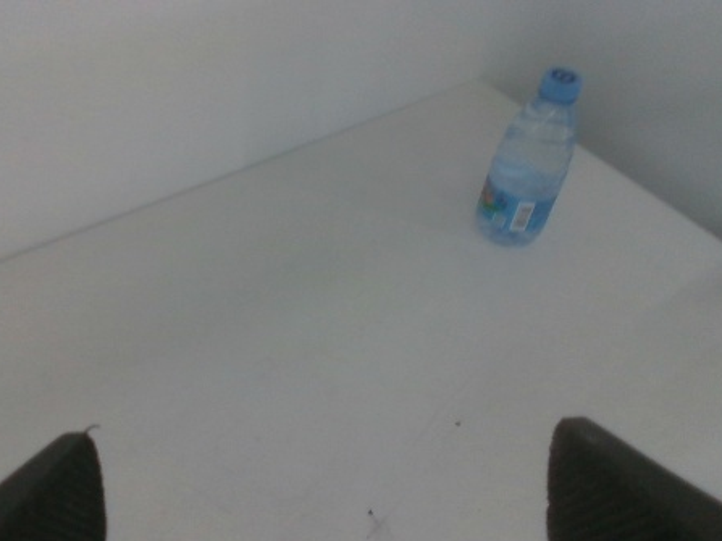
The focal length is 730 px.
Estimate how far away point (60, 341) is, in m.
0.602
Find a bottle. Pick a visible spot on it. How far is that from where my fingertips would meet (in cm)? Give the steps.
Where the fingertips would meet: at (326, 481), depth ~ 11.9 cm
Bottle: at (537, 146), depth ~ 60.9 cm
Forward = object depth - fingertip depth = 60.9 - 11.9 = 49.0 cm
Right of the fingertips ~ 19.1 cm
Down from the fingertips ~ -15.1 cm
Total distance = sqrt(forward**2 + right**2 + down**2) = sqrt(49.0**2 + 19.1**2 + (-15.1)**2) = 54.7 cm
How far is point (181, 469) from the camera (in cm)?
52.6
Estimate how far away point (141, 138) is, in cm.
64.8
